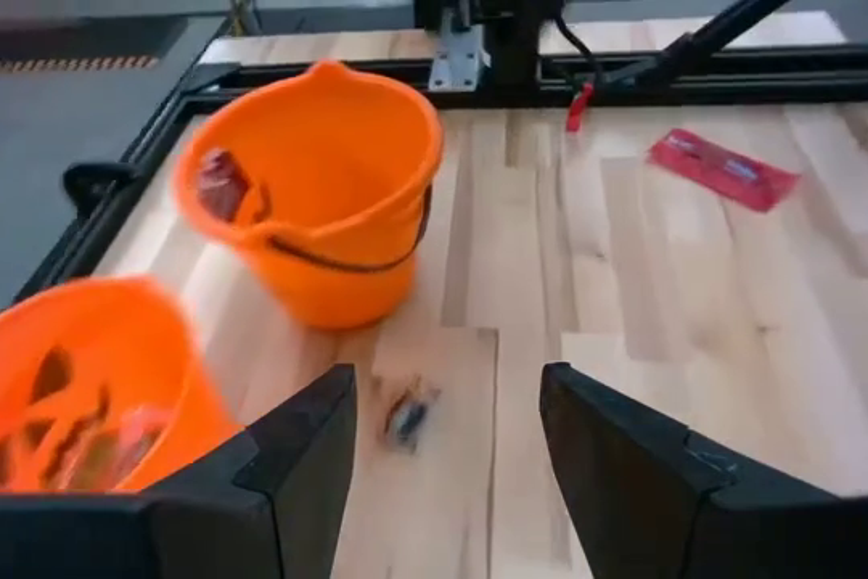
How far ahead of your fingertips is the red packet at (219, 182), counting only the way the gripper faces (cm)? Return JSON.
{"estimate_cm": 26.3}
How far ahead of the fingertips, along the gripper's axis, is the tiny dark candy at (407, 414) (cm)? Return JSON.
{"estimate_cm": 19.8}
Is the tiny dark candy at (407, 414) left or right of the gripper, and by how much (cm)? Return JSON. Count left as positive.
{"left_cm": 0.8}
